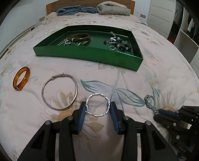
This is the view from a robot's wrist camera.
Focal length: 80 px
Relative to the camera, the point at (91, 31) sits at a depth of 28.2 cm.
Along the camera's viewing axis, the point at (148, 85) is 12.9 cm out.
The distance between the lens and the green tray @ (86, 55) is 14.8 cm.
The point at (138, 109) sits 10.3 cm from the camera.
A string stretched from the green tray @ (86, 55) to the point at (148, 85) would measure 13.7 cm.
